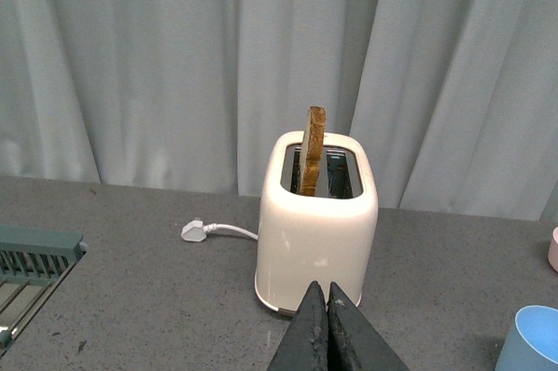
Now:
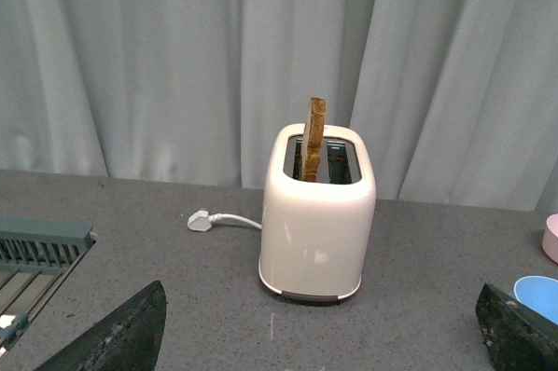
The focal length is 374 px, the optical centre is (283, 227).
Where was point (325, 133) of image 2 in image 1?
[324, 142]
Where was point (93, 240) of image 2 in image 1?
[83, 251]
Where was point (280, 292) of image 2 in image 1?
[277, 309]
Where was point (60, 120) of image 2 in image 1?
[50, 125]
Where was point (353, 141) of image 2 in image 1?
[353, 150]
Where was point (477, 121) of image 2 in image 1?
[481, 129]
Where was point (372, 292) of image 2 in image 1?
[373, 308]
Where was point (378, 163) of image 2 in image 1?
[379, 171]
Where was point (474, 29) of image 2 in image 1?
[480, 34]
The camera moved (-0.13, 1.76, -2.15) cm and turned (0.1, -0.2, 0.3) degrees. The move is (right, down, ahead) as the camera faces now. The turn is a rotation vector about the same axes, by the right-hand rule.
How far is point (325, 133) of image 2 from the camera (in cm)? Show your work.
In image 1: (324, 142)
Lens distortion: small
Without the rotation = (324, 142) rotated by (-0.1, 0.2, -0.3) degrees = (325, 142)
Shift in y = 142 - 133 = 9 px, too small to triangulate
Estimated depth: about 52.0 cm
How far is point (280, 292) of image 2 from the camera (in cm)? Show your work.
In image 1: (277, 309)
Lens distortion: small
Without the rotation = (277, 309) rotated by (-0.1, 0.2, -0.3) degrees = (279, 310)
Shift in y = 310 - 292 = 18 px
Pixels from centre = 310 - 227 = 83 px
Depth = (focal length * move down - pixels from centre * move ahead) / shift = (374 * 1.76 - 83 * (-2.15)) / 18 = (658.24 - (-178.45)) / 18 = 836.69 / 18 = 46.5 cm
